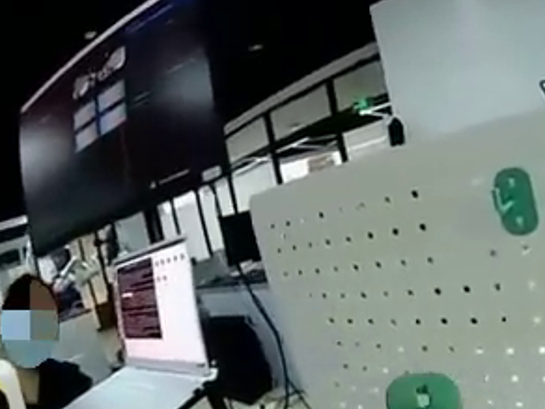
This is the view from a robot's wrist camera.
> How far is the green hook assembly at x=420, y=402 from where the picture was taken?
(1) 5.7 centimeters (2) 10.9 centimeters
2
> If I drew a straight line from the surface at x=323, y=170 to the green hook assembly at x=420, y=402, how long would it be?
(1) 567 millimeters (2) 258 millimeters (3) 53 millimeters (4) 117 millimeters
2
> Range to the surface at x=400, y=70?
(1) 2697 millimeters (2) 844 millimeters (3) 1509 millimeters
1
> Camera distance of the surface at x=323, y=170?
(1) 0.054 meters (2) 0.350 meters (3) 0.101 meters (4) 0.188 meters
2
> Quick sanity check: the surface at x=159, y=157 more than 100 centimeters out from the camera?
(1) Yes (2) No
2
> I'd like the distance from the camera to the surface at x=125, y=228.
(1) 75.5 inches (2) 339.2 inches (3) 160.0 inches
3
